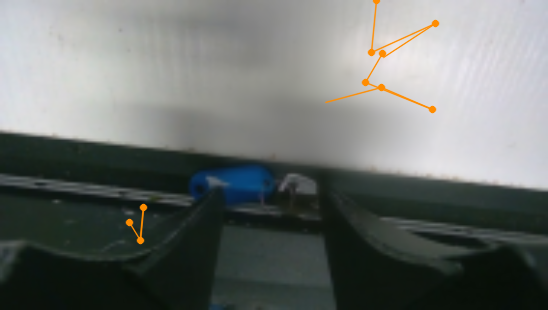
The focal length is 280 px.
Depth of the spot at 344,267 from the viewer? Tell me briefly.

Maybe 10.1 cm.

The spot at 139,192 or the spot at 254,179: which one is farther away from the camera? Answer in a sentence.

My answer is the spot at 139,192.

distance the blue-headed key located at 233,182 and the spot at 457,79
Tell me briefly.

~10.5 cm

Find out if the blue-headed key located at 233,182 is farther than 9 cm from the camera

yes

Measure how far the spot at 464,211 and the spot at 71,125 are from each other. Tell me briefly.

About 20.6 cm apart.

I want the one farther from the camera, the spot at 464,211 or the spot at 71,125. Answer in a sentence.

The spot at 464,211 is further away.

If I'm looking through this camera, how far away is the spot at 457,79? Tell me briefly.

Somewhere near 10.8 cm.

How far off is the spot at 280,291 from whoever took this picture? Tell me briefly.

Close to 15.8 cm.

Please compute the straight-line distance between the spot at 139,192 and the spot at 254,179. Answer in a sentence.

That's roughly 7.5 cm.

